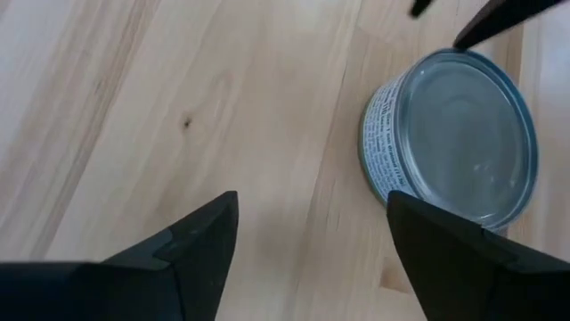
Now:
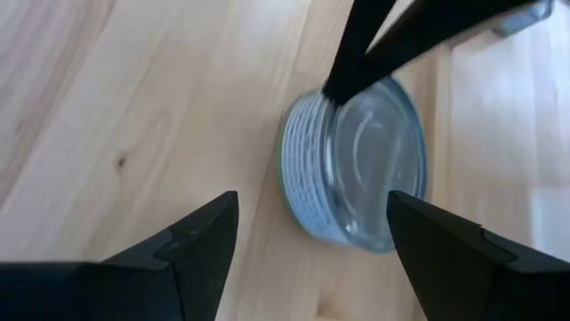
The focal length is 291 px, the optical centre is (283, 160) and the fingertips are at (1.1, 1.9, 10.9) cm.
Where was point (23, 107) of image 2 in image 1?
[100, 69]
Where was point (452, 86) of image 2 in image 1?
[542, 46]
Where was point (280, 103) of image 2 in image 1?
[344, 62]
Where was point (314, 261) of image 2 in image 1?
[379, 228]
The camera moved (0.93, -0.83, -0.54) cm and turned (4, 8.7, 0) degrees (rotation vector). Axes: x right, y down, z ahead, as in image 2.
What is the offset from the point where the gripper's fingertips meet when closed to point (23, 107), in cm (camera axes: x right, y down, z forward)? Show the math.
In image 1: (100, 69)
Lens distortion: small
With the camera's turn undone = (100, 69) rotated by (-4, -8.7, 0) degrees = (36, 82)
Disparity in y = 82 - 107 = -25 px
Pixels from centre = 82 - 160 = -78 px
Depth = (focal length * move down - pixels from centre * move ahead) / disparity = (291 * (-0.83) - (-78) * (-0.54)) / (-25) = (-241.53 - 42.12) / (-25) = -283.65 / (-25) = 11.3 cm
Right of the camera = (x - centre x) * depth / focal length = (23 - 283) * 11.3 / 291 = -10.1 cm
Down from the camera = (y - centre y) * depth / focal length = (107 - 160) * 11.3 / 291 = -2.1 cm
Offset = (right, down, depth) - fingertips = (-10.1, -2.1, 11.3) - (1.1, 1.9, 10.9) = (-11.2, -4.0, 0.4) cm
Would closing now pinch that exact spot? no
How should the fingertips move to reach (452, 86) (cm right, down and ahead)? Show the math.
In image 1: (542, 46)
Lens distortion: small
With the camera's turn undone = (542, 46) rotated by (-4, -8.7, 0) degrees = (467, 80)
Disparity in x = 467 - 452 = 15 px
Pixels from centre = 467 - 283 = 184 px
Depth = (focal length * move right - pixels from centre * move ahead) / disparity = (291 * 0.93 - 184 * (-0.54)) / 15 = (270.63 - (-99.36)) / 15 = 369.99 / 15 = 24.7 cm
Right of the camera ~ 14.5 cm
Down from the camera ~ -6.3 cm
Offset = (right, down, depth) - fingertips = (14.5, -6.3, 24.7) - (1.1, 1.9, 10.9) = (13.4, -8.2, 13.8) cm
Would closing now pinch that exact spot? no
